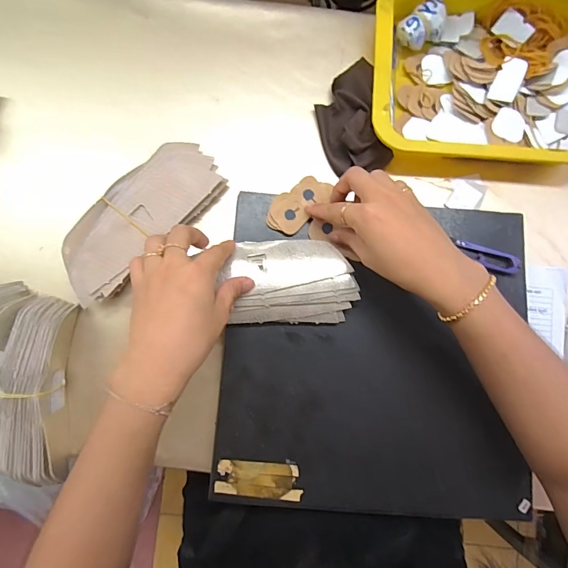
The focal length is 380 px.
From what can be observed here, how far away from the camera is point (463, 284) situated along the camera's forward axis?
290mm

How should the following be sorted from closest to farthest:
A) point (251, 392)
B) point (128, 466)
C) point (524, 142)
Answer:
1. point (128, 466)
2. point (251, 392)
3. point (524, 142)

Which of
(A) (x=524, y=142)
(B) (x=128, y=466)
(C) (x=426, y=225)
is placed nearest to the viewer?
(B) (x=128, y=466)

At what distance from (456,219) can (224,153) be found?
264mm

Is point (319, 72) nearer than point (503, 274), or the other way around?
point (503, 274)

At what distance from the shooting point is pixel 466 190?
0.421 metres

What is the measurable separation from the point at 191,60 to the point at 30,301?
31.4cm

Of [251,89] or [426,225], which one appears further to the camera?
[251,89]

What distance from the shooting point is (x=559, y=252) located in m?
0.416

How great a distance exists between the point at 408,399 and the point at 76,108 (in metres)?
0.481

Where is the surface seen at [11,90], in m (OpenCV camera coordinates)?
(-0.304, -0.216, 0.425)

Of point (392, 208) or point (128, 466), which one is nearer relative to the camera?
point (128, 466)

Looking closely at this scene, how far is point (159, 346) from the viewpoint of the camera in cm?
27.2

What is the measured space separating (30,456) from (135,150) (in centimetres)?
32.2

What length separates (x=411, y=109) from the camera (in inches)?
16.67

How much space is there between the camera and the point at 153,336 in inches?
10.84

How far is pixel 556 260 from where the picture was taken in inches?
16.35

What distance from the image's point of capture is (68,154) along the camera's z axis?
0.425 m

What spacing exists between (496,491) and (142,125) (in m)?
0.536

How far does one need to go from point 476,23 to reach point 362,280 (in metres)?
0.330

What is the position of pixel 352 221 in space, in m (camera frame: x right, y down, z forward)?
(0.059, -0.054, 0.327)

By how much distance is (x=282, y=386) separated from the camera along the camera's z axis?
37.2 cm

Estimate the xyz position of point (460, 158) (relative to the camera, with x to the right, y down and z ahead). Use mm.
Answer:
(195, -139, 419)
